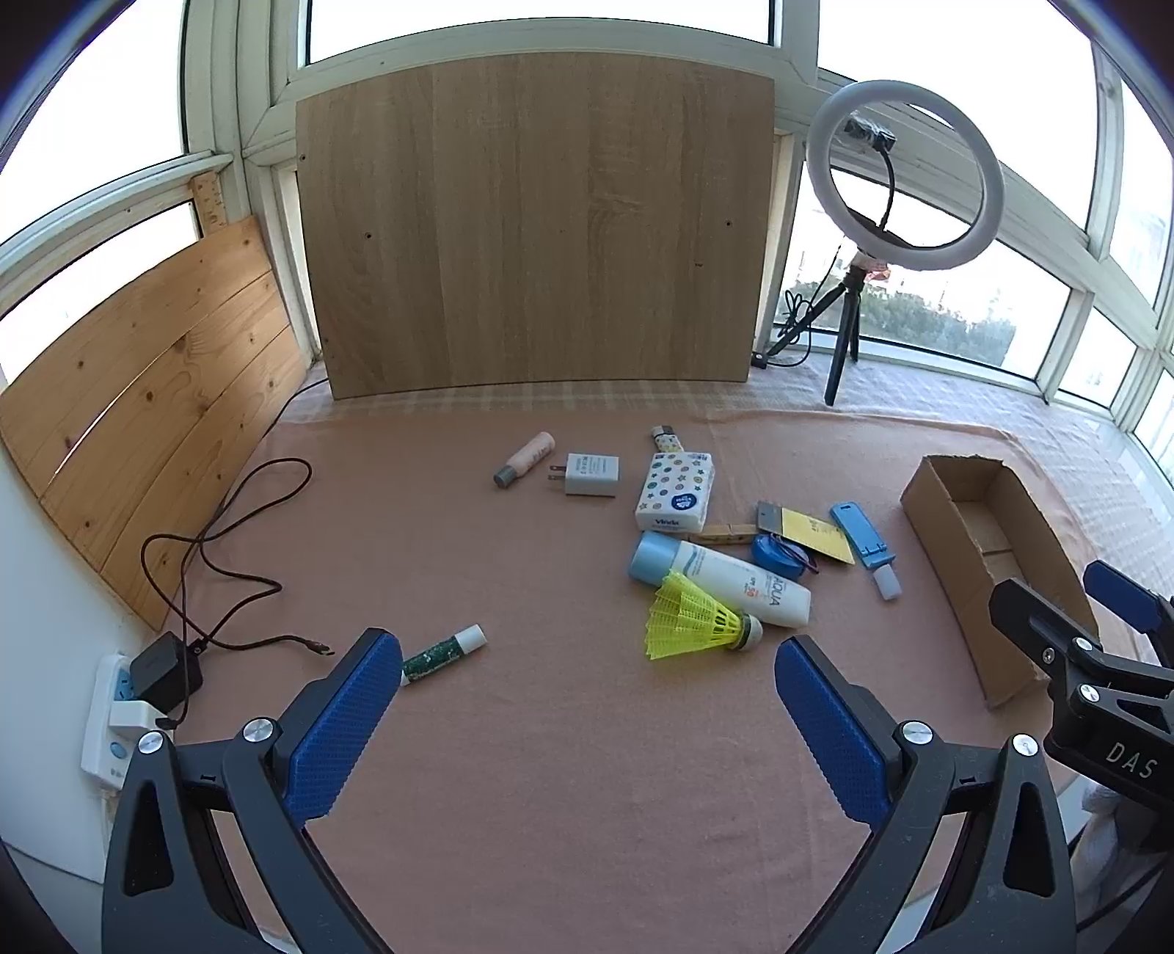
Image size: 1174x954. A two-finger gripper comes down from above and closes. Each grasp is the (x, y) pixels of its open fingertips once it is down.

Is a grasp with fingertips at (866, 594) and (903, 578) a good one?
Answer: Yes

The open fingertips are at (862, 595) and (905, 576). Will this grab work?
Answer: Yes

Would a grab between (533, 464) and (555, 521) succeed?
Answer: No

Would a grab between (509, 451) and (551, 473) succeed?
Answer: Yes

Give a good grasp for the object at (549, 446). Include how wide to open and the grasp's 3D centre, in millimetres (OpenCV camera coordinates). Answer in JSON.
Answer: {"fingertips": [[517, 445], [542, 482]], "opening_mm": 62, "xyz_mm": [-58, -37, 431]}

